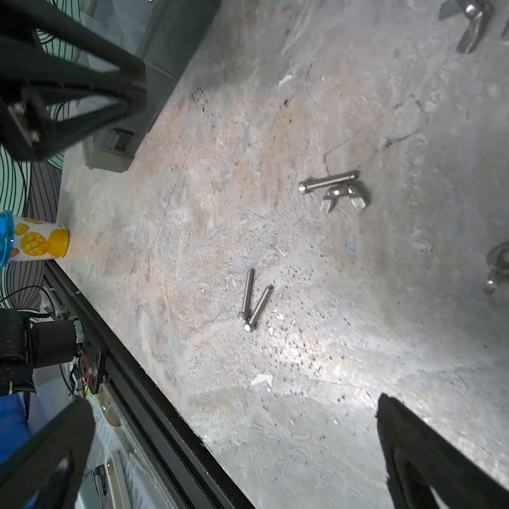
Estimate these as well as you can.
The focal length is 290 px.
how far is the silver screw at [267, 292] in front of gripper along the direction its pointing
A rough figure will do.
11 cm

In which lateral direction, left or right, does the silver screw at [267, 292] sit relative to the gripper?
right

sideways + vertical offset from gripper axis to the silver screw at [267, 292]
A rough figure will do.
right 3 cm, down 3 cm

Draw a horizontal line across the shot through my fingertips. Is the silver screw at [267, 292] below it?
no

